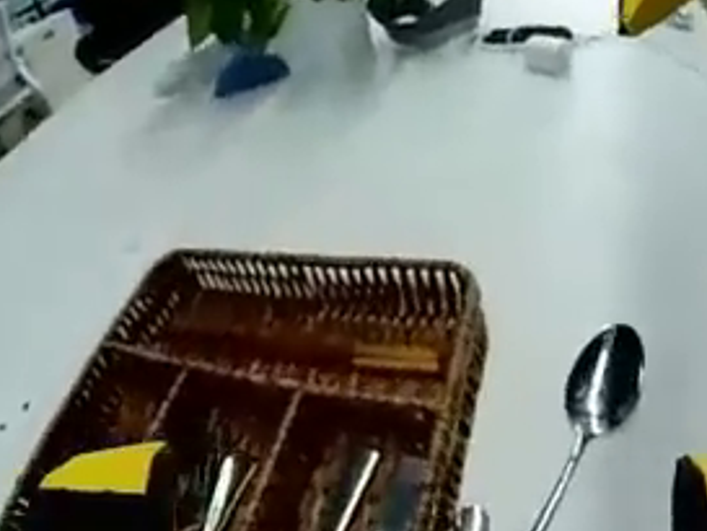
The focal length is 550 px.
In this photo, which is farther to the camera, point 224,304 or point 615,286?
point 224,304

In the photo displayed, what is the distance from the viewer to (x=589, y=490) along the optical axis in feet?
0.83

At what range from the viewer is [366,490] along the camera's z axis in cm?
28.6

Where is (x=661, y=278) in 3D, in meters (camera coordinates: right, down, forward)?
(0.208, 0.014, 0.332)

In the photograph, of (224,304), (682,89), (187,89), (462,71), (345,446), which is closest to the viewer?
(345,446)

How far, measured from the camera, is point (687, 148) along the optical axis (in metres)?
0.41

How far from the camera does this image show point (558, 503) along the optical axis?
0.26 metres

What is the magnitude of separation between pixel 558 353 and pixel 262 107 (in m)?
0.52

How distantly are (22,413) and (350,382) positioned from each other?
29.7 cm

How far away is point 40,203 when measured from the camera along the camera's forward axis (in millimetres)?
680

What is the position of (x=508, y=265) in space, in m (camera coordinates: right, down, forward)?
(0.111, 0.001, 0.384)

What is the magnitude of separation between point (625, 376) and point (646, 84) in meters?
0.38

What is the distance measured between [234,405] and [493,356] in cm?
16.6

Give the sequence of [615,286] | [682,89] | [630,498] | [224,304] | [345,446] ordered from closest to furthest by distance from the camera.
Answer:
[630,498] → [345,446] → [615,286] → [224,304] → [682,89]

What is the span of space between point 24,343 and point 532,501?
1.523 ft

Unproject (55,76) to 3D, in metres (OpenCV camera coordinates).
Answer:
(-1.552, -0.886, 2.374)

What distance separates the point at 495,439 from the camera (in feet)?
0.96

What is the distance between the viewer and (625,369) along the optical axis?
0.27 m

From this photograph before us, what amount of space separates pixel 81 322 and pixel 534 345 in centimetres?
39.2

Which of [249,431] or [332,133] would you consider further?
[332,133]

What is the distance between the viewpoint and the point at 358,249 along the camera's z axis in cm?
43.9

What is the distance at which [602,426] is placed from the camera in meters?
0.27
